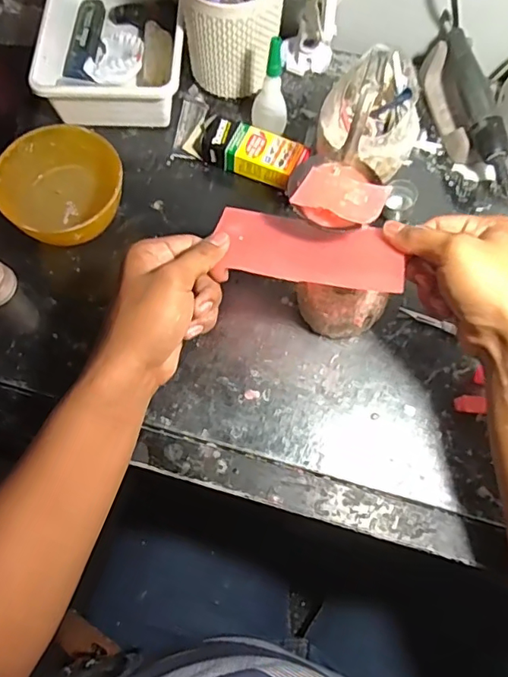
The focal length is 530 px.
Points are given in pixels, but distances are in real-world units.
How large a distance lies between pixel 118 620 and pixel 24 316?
1.084 feet

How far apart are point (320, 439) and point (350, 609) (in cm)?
30.9

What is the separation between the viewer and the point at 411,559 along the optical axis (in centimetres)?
63.9

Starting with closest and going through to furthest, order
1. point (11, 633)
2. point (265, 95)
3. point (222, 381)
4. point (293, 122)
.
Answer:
point (11, 633), point (222, 381), point (265, 95), point (293, 122)

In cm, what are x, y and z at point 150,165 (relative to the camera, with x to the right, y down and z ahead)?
(-10.6, -17.6, 54.3)

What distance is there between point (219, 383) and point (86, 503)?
0.151 metres

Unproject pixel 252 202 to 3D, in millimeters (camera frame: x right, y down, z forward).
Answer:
(-2, -137, 542)

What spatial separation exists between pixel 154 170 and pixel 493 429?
0.390 m

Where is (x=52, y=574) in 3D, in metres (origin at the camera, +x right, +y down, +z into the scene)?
(-0.141, 0.165, 0.358)

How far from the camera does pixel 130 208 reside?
523 millimetres

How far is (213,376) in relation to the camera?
462 millimetres

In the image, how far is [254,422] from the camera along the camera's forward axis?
0.447 m

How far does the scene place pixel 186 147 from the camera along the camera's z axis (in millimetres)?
536

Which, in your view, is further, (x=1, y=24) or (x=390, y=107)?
(x=1, y=24)

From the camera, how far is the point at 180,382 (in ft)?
1.504

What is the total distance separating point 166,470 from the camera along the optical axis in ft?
1.420

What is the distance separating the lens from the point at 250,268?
0.397 meters

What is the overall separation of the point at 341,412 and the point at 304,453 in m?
0.047

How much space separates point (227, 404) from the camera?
0.452 meters

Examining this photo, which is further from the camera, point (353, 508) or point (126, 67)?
point (126, 67)

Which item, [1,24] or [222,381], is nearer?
[222,381]

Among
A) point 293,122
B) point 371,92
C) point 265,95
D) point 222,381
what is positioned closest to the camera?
point 371,92

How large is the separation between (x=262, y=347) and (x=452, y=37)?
36.4 cm
